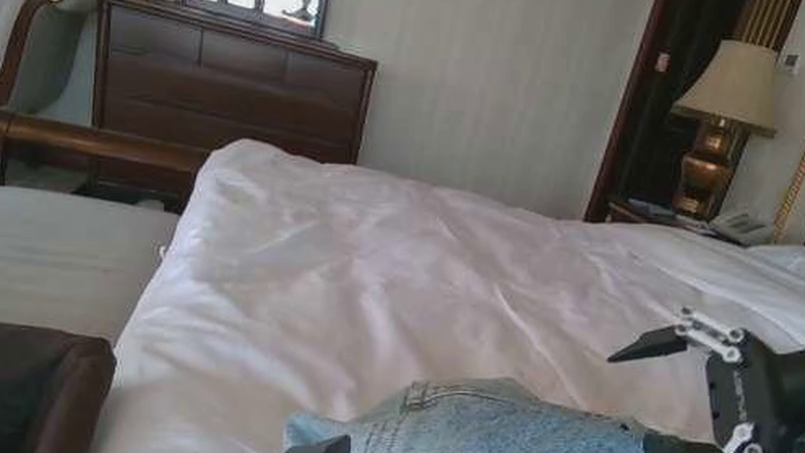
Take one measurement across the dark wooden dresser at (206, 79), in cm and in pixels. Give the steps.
True size ≈ 114.4 cm
Endpoints: (98, 57), (365, 113)
Size in pixels = √((365 − 98)² + (113 − 57)²) = 273 px
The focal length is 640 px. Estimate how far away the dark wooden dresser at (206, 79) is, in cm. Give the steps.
Distance from the camera = focal length × true size ÷ size in pixels = 640 × 114.4 ÷ 273 = 268.2 cm
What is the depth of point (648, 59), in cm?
366.7
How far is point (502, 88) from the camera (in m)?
3.621
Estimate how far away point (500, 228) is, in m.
1.456
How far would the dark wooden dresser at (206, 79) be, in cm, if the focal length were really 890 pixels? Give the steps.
Distance from the camera = focal length × true size ÷ size in pixels = 890 × 114.4 ÷ 273 = 373.0 cm
